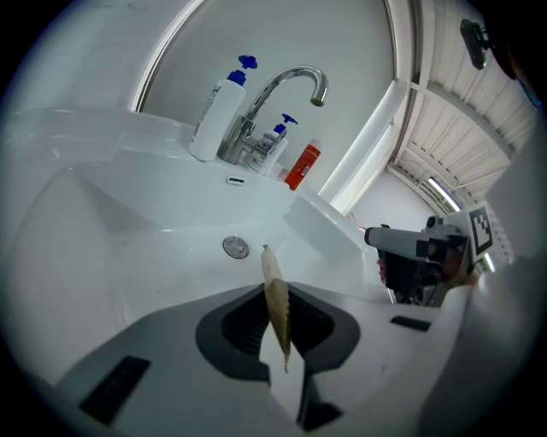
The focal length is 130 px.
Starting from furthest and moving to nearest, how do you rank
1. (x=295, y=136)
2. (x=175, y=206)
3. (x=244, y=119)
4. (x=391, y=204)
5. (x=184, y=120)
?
(x=391, y=204) > (x=295, y=136) > (x=184, y=120) > (x=244, y=119) > (x=175, y=206)

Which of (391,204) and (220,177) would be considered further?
(391,204)

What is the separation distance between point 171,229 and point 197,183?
10.3 centimetres

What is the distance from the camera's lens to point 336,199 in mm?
1407

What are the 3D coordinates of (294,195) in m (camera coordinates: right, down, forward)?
(0.084, -0.090, 0.488)

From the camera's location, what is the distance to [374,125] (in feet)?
3.22

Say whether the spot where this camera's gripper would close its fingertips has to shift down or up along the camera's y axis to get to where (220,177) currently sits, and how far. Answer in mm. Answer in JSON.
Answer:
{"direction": "up", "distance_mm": 136}

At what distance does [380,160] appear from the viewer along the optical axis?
1.77 m

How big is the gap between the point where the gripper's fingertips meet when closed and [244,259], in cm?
18.4

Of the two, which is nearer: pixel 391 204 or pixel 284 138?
pixel 284 138

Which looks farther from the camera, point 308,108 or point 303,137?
point 303,137

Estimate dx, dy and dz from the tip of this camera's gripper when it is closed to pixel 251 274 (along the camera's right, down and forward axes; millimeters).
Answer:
(-52, 62, 146)

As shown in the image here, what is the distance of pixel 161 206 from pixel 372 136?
1.73 m

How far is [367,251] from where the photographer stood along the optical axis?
14.93 inches

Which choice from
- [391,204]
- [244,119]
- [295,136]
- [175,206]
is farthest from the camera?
[391,204]

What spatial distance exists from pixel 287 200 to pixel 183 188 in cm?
34.9

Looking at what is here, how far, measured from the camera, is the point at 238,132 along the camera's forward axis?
240 millimetres

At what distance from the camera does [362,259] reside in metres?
0.32

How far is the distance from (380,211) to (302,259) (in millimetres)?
3775

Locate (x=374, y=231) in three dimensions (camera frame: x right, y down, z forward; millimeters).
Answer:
(125, 15, 134)

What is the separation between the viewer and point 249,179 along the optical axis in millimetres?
297

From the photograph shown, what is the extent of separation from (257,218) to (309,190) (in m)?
0.38

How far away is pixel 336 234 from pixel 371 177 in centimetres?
249.1

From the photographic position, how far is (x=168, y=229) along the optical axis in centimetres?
21.0

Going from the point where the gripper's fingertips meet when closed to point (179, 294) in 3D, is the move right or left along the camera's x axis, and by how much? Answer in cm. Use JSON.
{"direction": "left", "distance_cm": 14.8}

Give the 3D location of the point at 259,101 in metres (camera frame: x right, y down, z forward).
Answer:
(-0.027, -0.244, 0.212)

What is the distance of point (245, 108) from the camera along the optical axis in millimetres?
383
